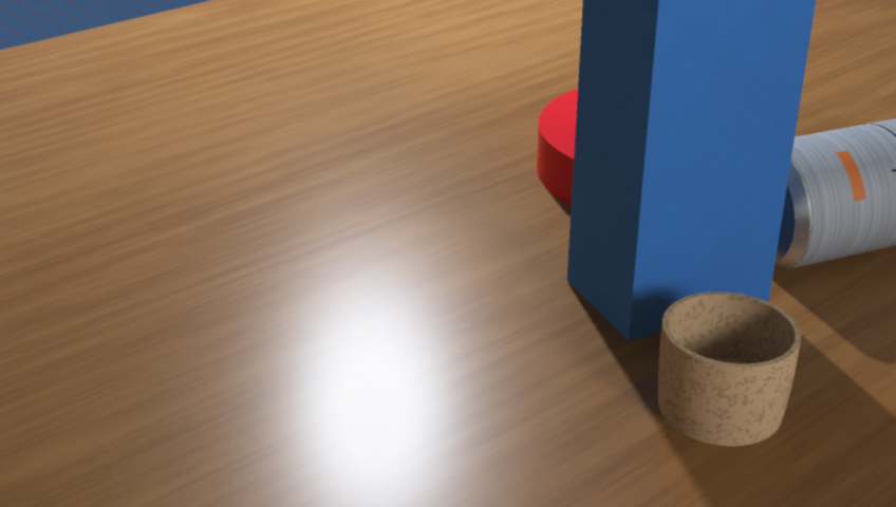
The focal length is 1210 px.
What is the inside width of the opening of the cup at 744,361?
approx. 0.042 meters
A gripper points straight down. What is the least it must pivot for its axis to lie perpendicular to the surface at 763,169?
approx. 90°
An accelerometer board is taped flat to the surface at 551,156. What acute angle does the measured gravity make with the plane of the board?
approx. 0°
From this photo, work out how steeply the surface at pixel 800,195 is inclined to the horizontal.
approx. 64°
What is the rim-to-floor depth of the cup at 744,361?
approx. 0.026 meters
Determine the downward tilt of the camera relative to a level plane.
approx. 30°
